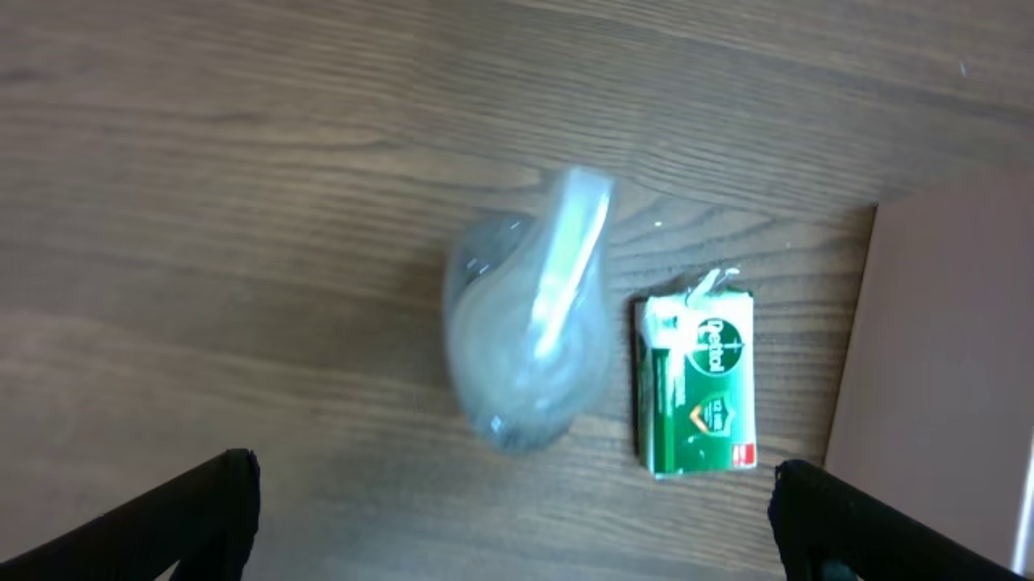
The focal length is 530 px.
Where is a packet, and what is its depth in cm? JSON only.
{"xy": [701, 384], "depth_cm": 25.3}
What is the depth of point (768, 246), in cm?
28.8
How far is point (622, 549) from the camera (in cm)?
27.7
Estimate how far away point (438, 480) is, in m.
0.27
